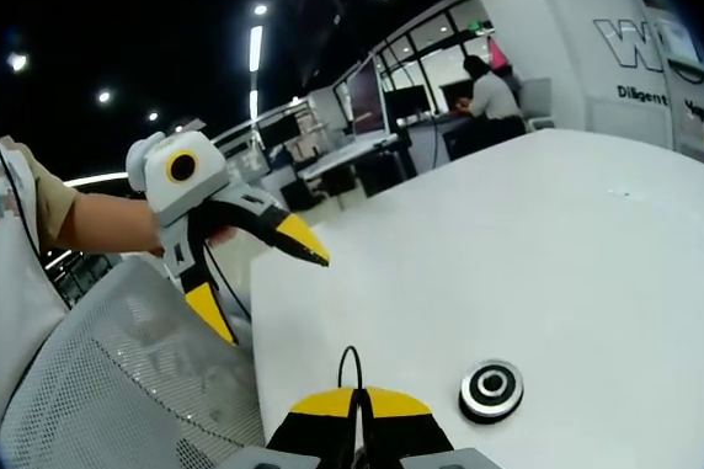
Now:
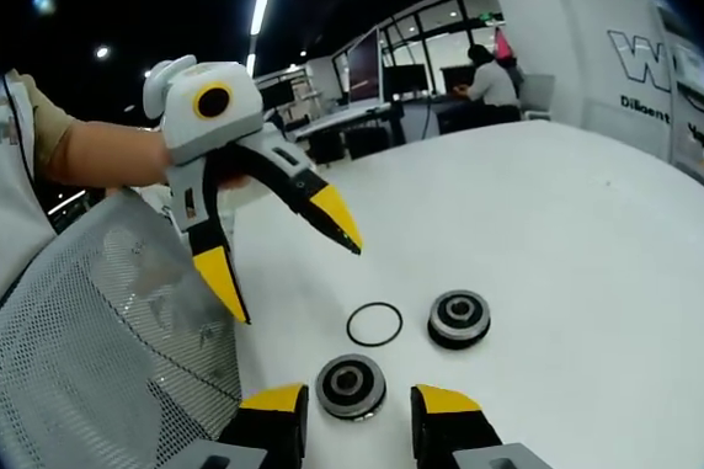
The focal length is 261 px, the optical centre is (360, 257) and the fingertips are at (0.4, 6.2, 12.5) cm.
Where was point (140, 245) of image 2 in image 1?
[152, 309]
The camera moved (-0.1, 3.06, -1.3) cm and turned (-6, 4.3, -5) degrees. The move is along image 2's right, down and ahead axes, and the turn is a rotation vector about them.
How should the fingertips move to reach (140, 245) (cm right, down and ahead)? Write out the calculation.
Same point in image 1: (152, 309)
Lens distortion: too large to triangulate
Depth by eye ≈ 19.8 cm
Right of the camera ≈ -22.6 cm
Down from the camera ≈ -1.2 cm
Offset = (right, down, depth) - fingertips = (-22.6, -1.2, 19.8) - (0.4, 6.2, 12.5) = (-23.0, -7.4, 7.3) cm
Between the fingers? no
